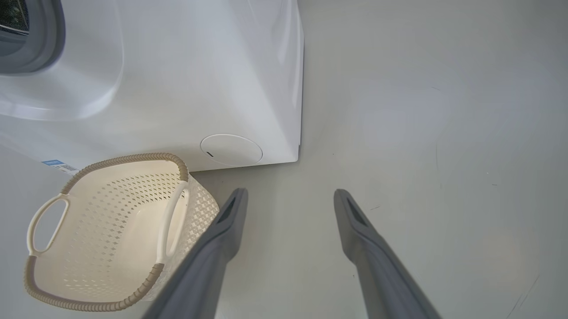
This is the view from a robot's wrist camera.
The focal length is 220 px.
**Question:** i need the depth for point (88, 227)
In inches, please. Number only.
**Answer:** 16.3

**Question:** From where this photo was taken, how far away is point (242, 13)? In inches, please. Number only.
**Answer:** 8.3

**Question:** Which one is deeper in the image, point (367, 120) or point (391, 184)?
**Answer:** point (367, 120)

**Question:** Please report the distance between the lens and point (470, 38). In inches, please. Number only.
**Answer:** 18.0

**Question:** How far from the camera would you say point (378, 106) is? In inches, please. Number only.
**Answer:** 17.4

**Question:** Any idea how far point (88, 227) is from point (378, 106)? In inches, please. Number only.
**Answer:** 24.7

